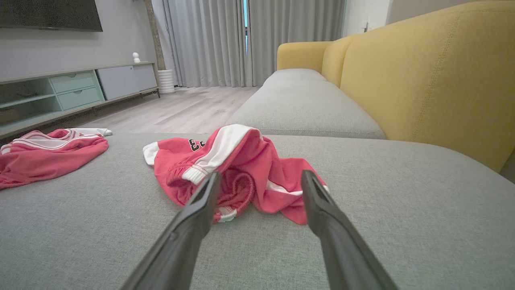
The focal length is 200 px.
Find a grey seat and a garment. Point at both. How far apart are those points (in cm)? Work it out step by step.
Grey seat: pixel (426, 202), depth ≈ 25.5 cm
Garment: pixel (236, 153), depth ≈ 20.7 cm
Offset in the image plane ≈ 25.2 cm
Depth offset = 25.5 - 20.7 = 4.8 cm
Distance = √(offset in the image plane² + depth offset²) = √(25.2² + 4.8²) = 25.7 cm
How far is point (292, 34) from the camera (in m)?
3.176
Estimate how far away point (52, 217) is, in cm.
25.4
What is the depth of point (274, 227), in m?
0.227
